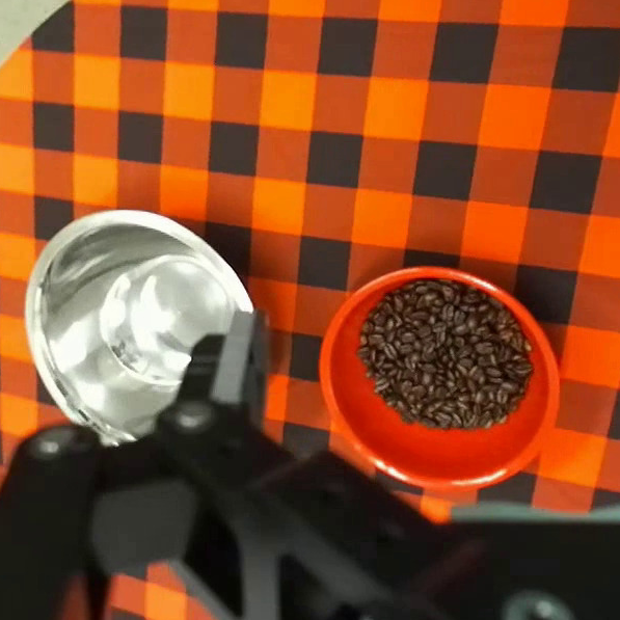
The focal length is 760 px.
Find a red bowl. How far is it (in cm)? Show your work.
Position in the image: (436, 454)
Edge pixels: (324, 343), (555, 416)
Apparent size = √((555 - 324)² + (416 - 343)²) = 242 px
Physical size ≈ 16.7 cm
Depth = focal length · physical size / apparent size = 760 · 16.7 / 242 = 52.4 cm
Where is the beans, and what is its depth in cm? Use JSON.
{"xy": [446, 355], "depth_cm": 56.1}
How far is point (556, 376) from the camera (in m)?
0.497
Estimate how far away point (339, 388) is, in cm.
56.7
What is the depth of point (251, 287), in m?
0.626
